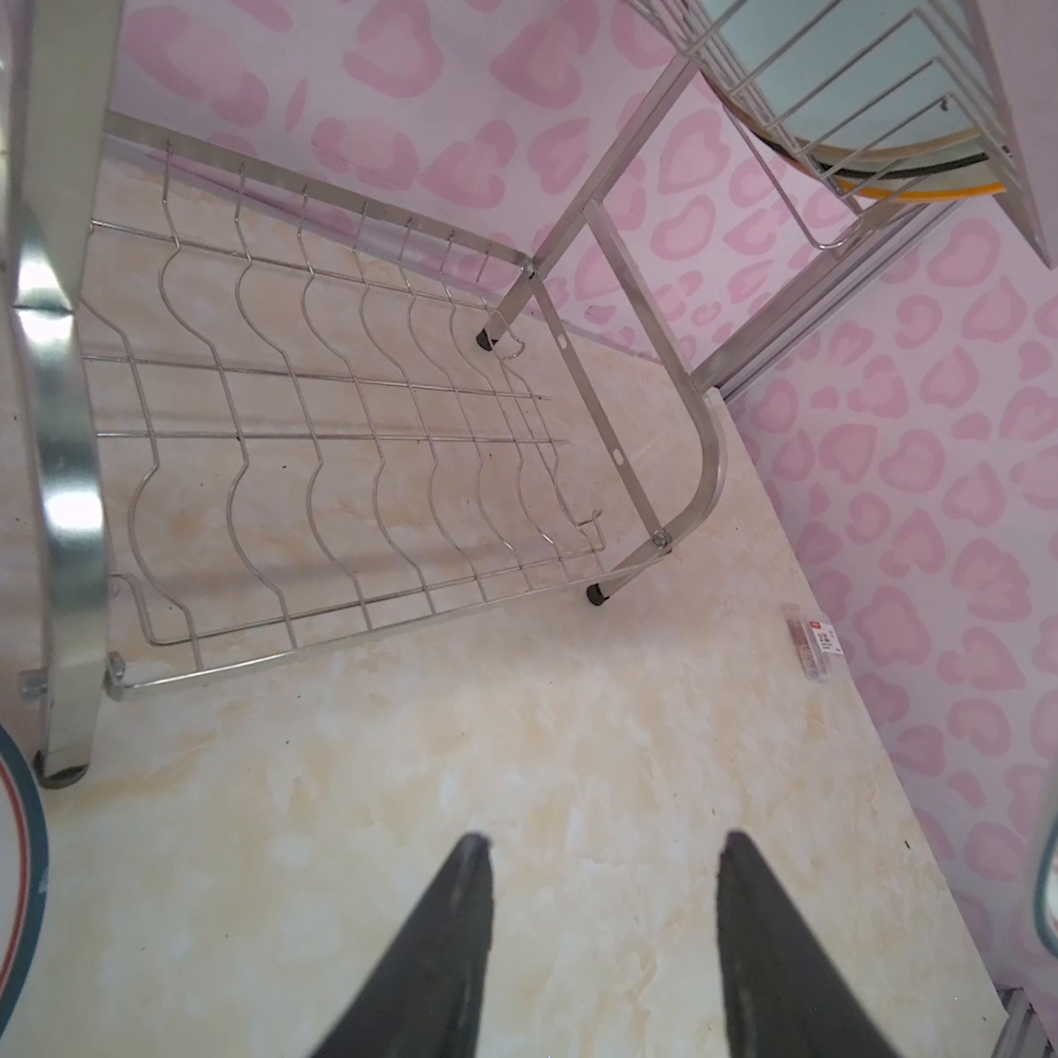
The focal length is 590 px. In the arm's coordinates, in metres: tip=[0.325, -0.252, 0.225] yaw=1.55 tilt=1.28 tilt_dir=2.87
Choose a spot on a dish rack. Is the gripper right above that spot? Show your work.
Dish rack: at (197, 416)
Where the gripper would land: (218, 999)
Error right in the picture ≈ -0.102 m
Error up in the picture ≈ 0.228 m
Picture right, in the arm's axes = (cos(yaw), sin(yaw)) = (cos(1.55), sin(1.55)) = (0.021, 1.000)
Picture up, in the arm's axes = (-sin(yaw), cos(yaw)) = (-1.000, 0.021)
Move = error right × picture right + error up × picture up = -0.102 × (0.021, 1.000) + 0.228 × (-1.000, 0.021) = (-0.230, -0.097) m
New position = tip + move = (0.325, -0.252) + (-0.230, -0.097) = (0.095, -0.349) m
Distance to move = √((-0.230)² + (-0.097)²) = 0.250 m
Lined up (within 0.02 m)? 0.250 ≥ 0.02, so no
